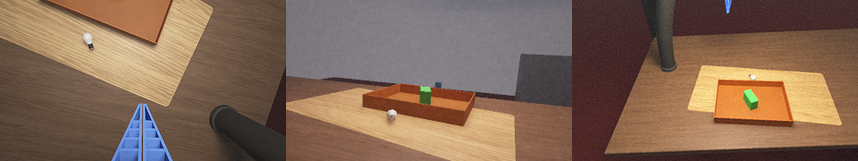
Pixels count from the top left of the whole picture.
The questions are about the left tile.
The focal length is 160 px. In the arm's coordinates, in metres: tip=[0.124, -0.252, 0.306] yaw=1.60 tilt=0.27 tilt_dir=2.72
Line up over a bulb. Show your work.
Bulb: at (88, 40)
Spot straight below the gripper: (129, 73)
Offset right in the image ≈ -0.105 m
Offset up in the image ≈ 0.089 m
Image right, in the arm's axes = (cos(yaw), sin(yaw)) = (cos(1.60), sin(1.60)) = (-0.029, 1.000)
Image up, in the arm's axes = (-sin(yaw), cos(yaw)) = (-1.000, -0.029)
Move = offset right × image right + offset up × image up = -0.105 × (-0.029, 1.000) + 0.089 × (-1.000, -0.029) = (-0.086, -0.108) m
Goal = tip + move = (0.124, -0.252) + (-0.086, -0.108) = (0.038, -0.360) m
Length of the move = √((-0.086)² + (-0.108)²) = 0.138 m
Already lined up (within 0.02 m)? 0.138 ≥ 0.02, so no
